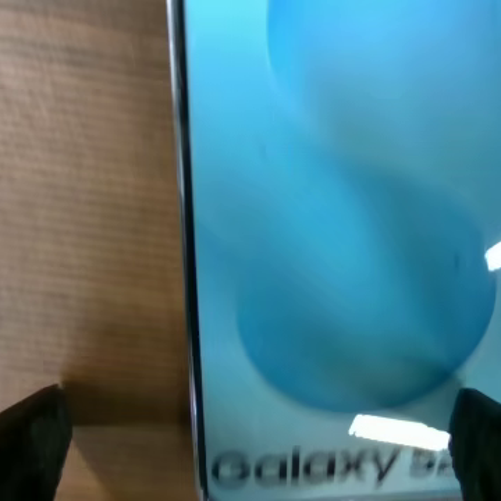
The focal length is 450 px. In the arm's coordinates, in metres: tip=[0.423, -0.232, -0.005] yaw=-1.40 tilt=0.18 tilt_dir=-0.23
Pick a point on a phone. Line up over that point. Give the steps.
Phone: pixel (379, 113)
Going straight down, the gripper lands at: (262, 411)
Error right in the image ≈ 0.019 m
Error up in the image ≈ 0.061 m
Image right, in the arm's axes = (cos(yaw), sin(yaw)) = (cos(-1.40), sin(-1.40)) = (0.170, -0.985)
Image up, in the arm's axes = (-sin(yaw), cos(yaw)) = (0.985, 0.170)
Move = error right × image right + error up × image up = 0.019 × (0.170, -0.985) + 0.061 × (0.985, 0.170) = (0.063, -0.008) m
Goal = tip + move = (0.423, -0.232) + (0.063, -0.008) = (0.486, -0.240) m
Distance to move = √(0.063² + (-0.008)²) = 0.064 m
Lined up before the move (within 0.02 m)? 0.064 ≥ 0.02, so no
